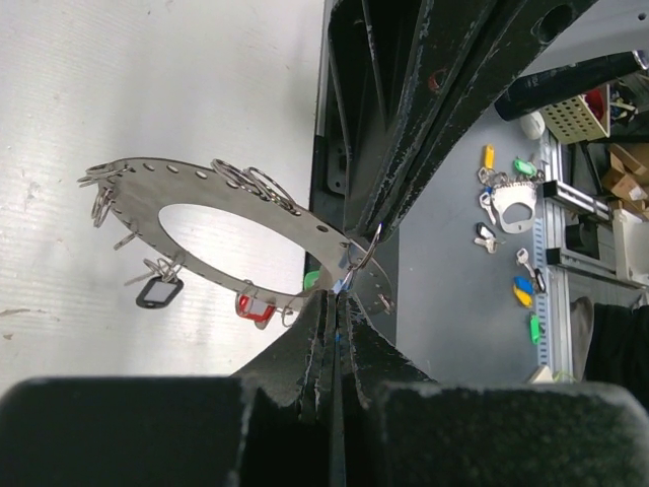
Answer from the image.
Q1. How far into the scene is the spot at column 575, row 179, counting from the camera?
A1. ~286 cm

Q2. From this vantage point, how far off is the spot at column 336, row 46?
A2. ~15 cm

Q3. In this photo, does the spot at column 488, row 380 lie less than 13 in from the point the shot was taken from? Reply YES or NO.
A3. NO

